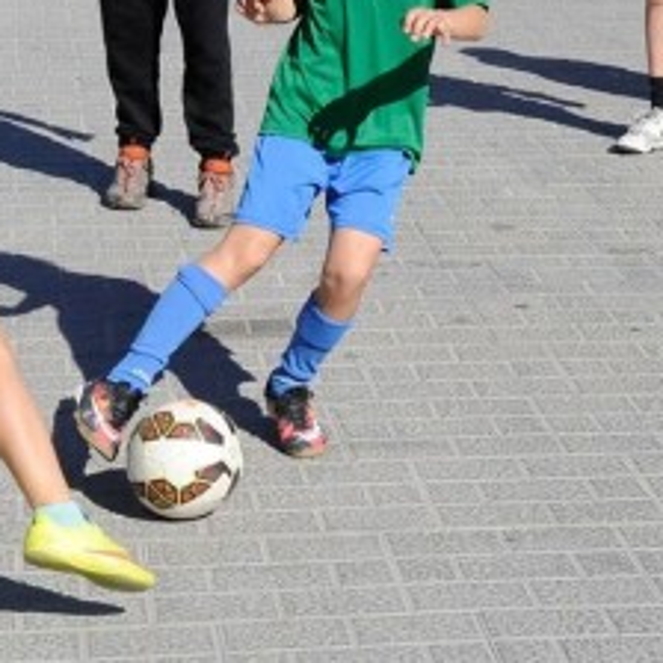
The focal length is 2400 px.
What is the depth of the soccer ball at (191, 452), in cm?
468.0
